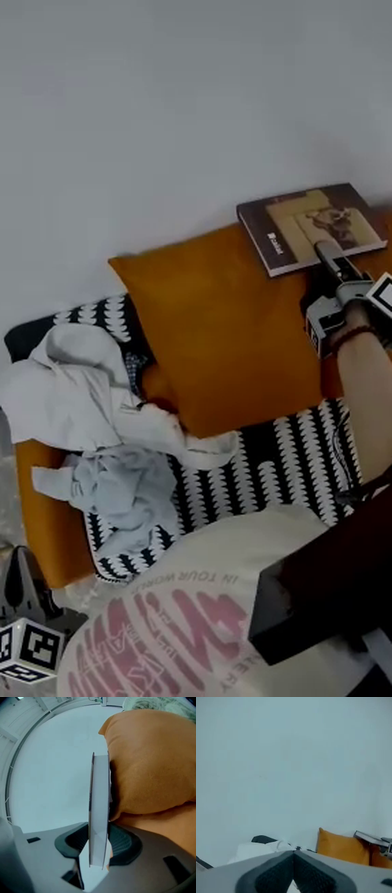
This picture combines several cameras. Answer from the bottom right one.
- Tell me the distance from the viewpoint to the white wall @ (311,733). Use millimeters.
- 613 millimeters
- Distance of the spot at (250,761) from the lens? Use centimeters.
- 62.9 centimeters
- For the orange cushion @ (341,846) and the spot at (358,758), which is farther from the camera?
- the spot at (358,758)
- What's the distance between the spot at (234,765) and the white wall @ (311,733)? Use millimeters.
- 571 millimeters
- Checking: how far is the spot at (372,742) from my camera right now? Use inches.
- 23.5 inches
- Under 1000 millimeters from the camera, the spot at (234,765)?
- yes
